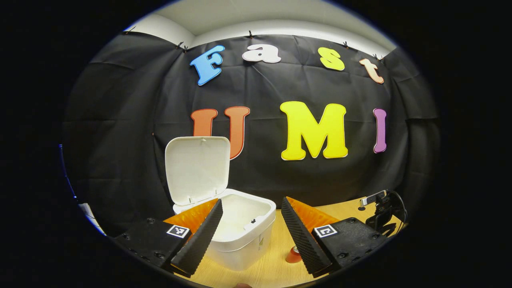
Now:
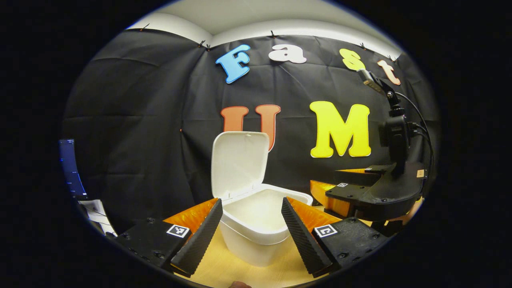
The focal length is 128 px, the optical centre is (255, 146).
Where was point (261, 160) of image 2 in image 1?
[223, 164]
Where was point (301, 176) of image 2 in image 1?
[273, 180]
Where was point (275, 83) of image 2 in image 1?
[246, 83]
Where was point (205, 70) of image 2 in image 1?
[179, 72]
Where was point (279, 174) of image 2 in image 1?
[249, 178]
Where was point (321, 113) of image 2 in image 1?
[292, 113]
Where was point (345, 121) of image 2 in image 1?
[318, 121]
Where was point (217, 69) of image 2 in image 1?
[190, 71]
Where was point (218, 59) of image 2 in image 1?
[192, 61]
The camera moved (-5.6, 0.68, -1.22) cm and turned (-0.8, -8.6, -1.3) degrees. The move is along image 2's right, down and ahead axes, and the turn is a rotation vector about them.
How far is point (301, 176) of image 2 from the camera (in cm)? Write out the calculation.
Match in image 1: (273, 180)
Lens distortion: too large to triangulate
Estimated depth ≈ 55.1 cm
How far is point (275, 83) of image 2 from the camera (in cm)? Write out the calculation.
Match in image 1: (246, 83)
Lens distortion: too large to triangulate
Estimated depth ≈ 58.2 cm
